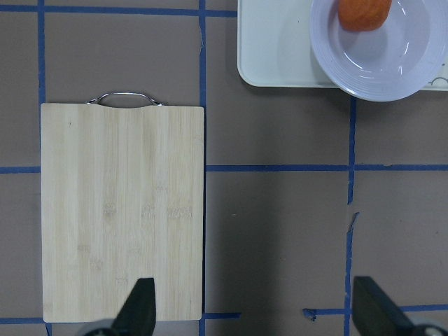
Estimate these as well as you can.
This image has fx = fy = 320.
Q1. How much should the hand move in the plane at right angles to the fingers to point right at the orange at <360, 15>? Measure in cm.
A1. 18 cm to the right / 24 cm up

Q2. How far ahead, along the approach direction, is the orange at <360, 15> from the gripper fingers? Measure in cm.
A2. about 32 cm

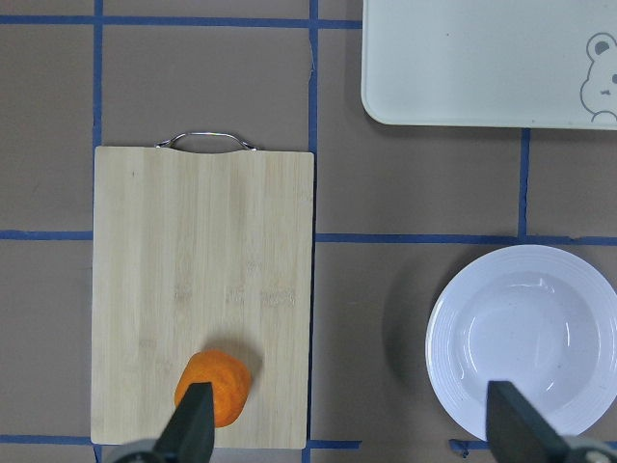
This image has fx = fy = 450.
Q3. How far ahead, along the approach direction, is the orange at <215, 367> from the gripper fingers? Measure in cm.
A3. about 29 cm

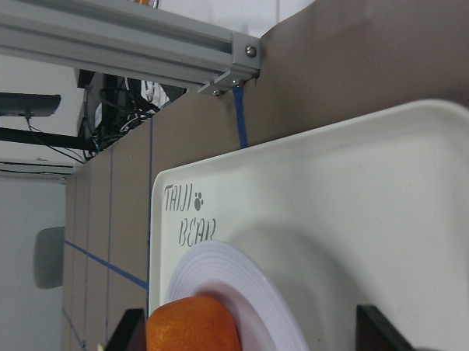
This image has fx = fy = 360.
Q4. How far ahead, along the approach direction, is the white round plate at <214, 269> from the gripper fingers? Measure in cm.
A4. about 11 cm

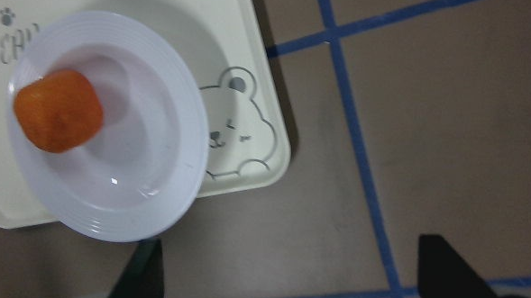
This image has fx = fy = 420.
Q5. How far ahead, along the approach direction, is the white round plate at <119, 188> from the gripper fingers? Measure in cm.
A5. about 27 cm

